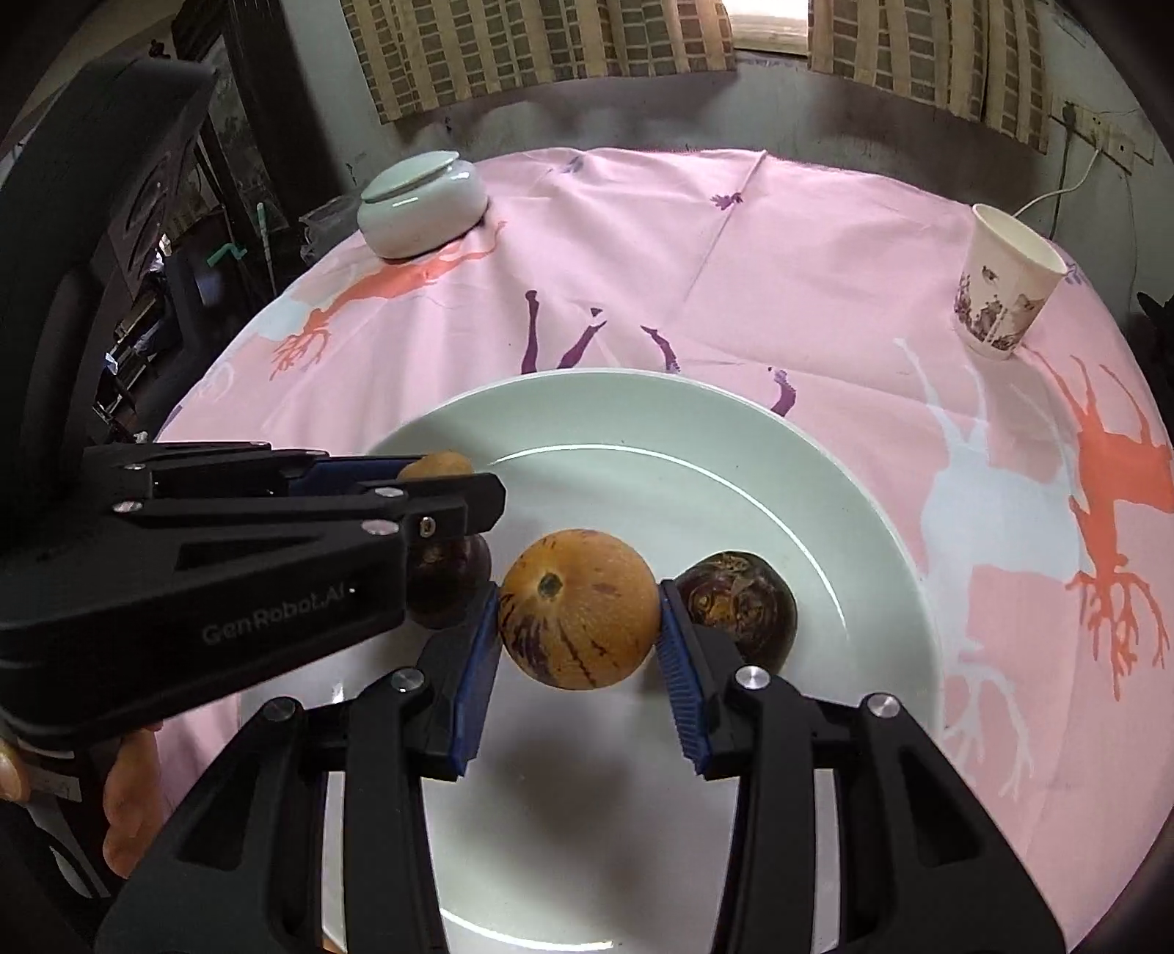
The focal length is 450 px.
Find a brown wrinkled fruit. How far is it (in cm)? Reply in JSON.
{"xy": [580, 597], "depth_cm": 10.0}
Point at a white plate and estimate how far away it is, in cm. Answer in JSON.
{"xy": [580, 836], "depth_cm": 11.4}
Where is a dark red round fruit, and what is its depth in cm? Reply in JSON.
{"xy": [731, 591], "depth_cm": 12.8}
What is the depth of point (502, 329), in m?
0.276
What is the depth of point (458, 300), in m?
0.310
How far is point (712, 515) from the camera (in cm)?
16.5
